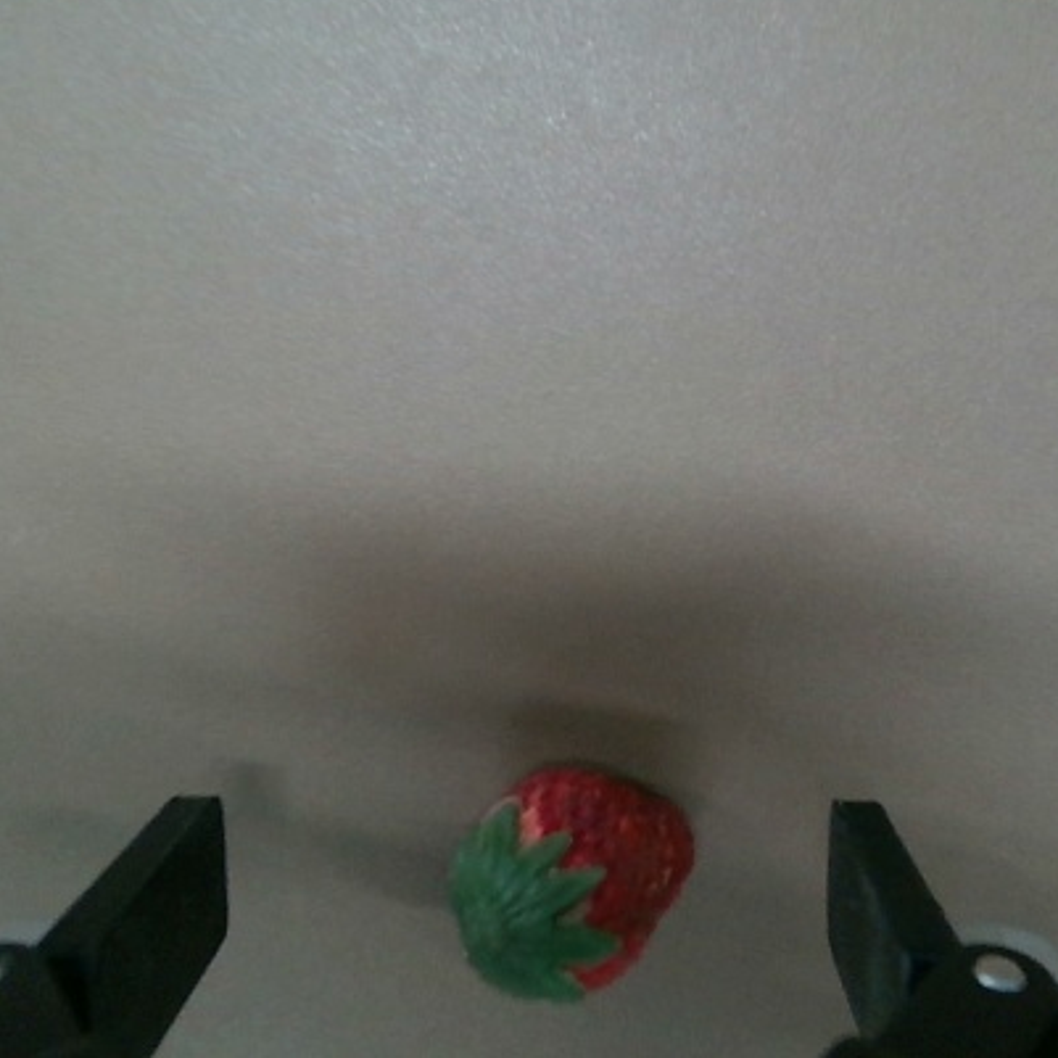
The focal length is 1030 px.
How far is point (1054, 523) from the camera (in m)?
0.164
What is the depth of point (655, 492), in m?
0.163
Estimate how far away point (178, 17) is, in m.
0.156
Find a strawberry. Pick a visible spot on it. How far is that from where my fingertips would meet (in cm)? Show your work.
Where the fingertips would meet: pixel (529, 823), depth ≈ 16.4 cm
Strawberry: pixel (571, 871), depth ≈ 14.9 cm
Forward = object depth - fingertip depth = 14.9 - 16.4 = -1.5 cm
Right of the fingertips ≈ 0.7 cm
Down from the fingertips ≈ 0.1 cm
Straight-line distance = √(forward² + right² + down²) = √((-1.5)² + 0.7² + 0.1²) = 1.7 cm
